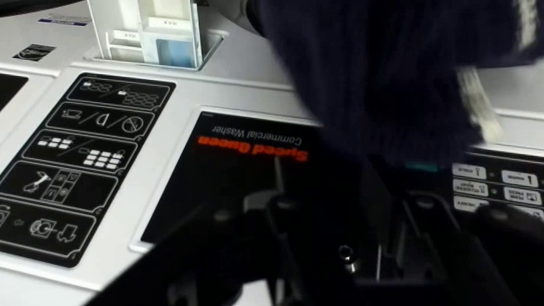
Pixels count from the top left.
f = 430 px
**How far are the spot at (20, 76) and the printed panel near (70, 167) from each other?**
Around 18.7 centimeters.

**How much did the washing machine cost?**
I can't tell its price from a photo.

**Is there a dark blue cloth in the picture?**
Yes, near the top right.

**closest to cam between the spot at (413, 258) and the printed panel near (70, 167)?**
The spot at (413, 258).

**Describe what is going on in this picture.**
A dark gripper reaches in from the bottom of the view over the top of a white commercial washing machine. A dark blue fabric item hangs in front of it, covering part of the machine's black control panel. An open detergent drawer and a black panel of white pictograms can be seen to the left.

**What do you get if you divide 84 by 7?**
Dividing 84 by 7 gives 12.

